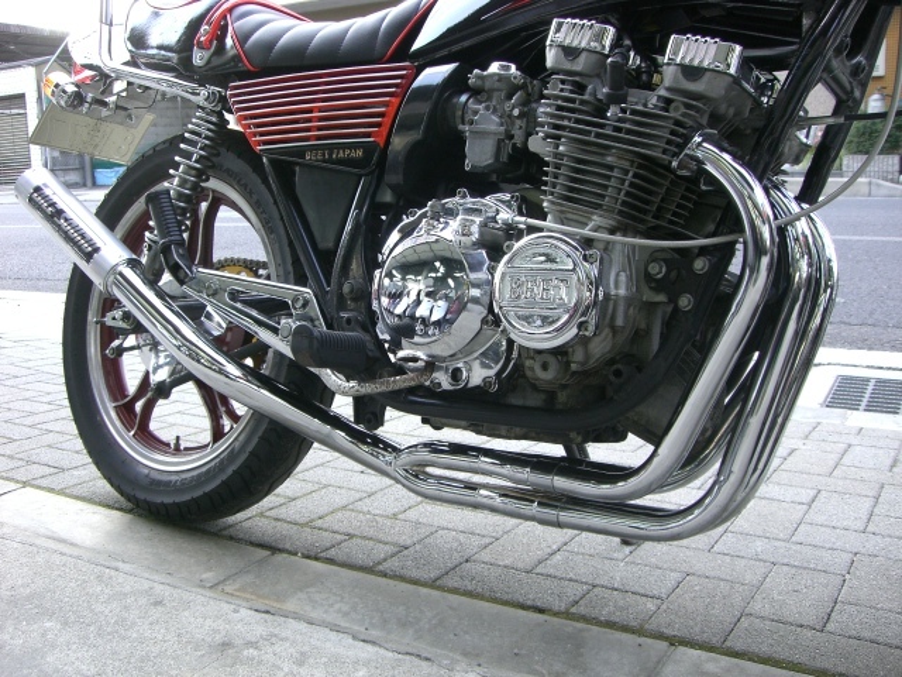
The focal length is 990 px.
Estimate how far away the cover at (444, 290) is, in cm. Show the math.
Endpoints: (459, 190), (459, 390)
Actual size ≈ 23.5 cm
Size in pixels = 390 - 190 = 200 px
Distance from the camera = focal length · actual size / size in pixels = 990 · 23.5 / 200 = 116.3 cm
